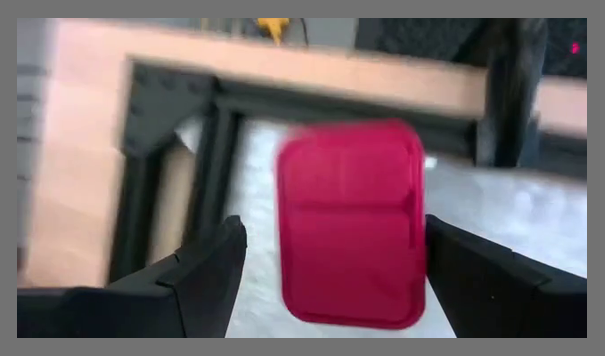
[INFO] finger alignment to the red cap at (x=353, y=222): 0.6 cm right, then 1.1 cm up
